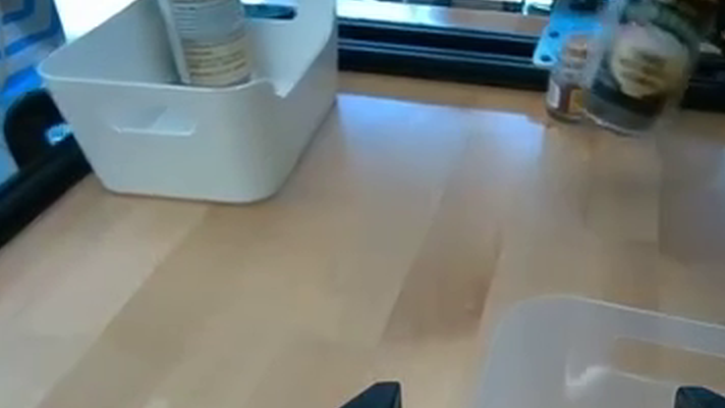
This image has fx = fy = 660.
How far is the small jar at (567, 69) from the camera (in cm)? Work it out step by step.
Physical size ≈ 6.1 cm
Edge pixels: (564, 121), (569, 37)
Apparent size = √((569 - 564)² + (121 - 37)²) = 84 px
Depth = focal length × physical size / apparent size = 660 × 6.1 / 84 = 47.9 cm
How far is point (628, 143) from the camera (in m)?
0.490
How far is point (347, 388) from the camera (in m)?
0.314
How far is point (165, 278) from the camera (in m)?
0.371
